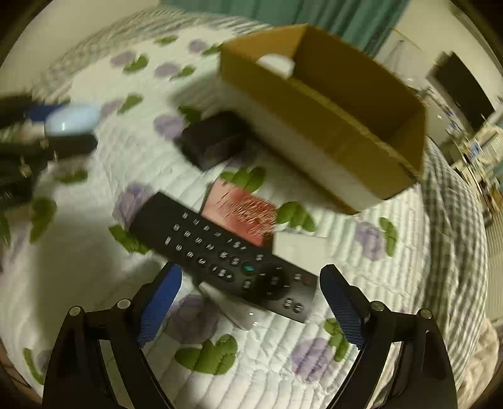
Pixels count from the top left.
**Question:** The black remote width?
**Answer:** About 1.6 in.

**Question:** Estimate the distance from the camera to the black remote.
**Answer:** About 5.2 in.

